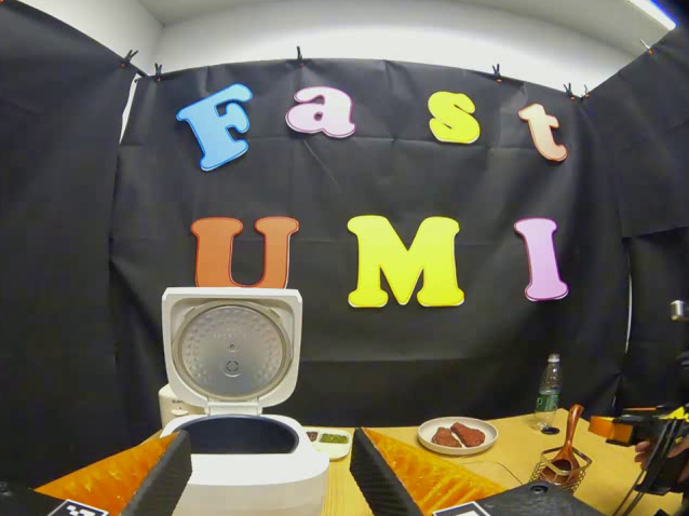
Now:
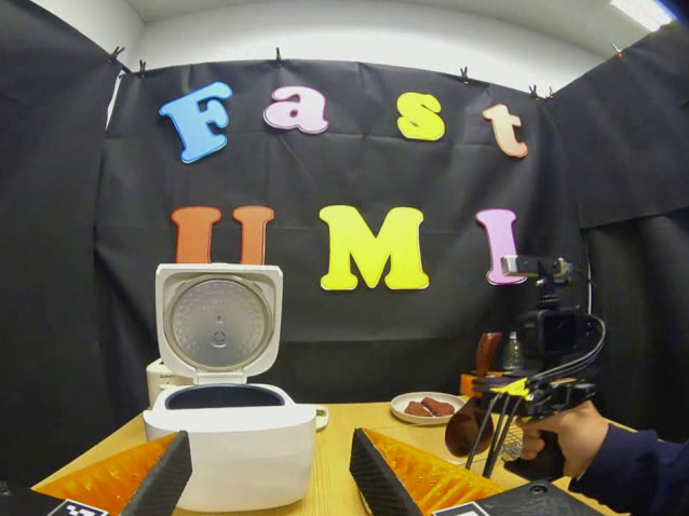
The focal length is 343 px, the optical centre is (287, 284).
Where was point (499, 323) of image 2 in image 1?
[537, 341]
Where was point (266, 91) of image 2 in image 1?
[288, 92]
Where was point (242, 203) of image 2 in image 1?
[265, 213]
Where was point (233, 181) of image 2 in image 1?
[256, 190]
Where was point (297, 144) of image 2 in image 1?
[323, 148]
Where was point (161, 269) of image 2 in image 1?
[168, 294]
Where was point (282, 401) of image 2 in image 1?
[296, 435]
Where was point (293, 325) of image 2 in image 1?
[318, 344]
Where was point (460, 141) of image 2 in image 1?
[496, 144]
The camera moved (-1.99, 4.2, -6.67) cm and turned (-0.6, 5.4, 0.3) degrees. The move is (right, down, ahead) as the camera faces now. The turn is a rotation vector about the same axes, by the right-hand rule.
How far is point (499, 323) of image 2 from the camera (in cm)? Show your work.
Match in image 1: (537, 341)
Lens distortion: too large to triangulate
Depth by eye ~ 102.4 cm
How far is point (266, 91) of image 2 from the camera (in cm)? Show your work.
Match in image 1: (288, 92)
Lens distortion: too large to triangulate
Depth by eye ~ 110.4 cm
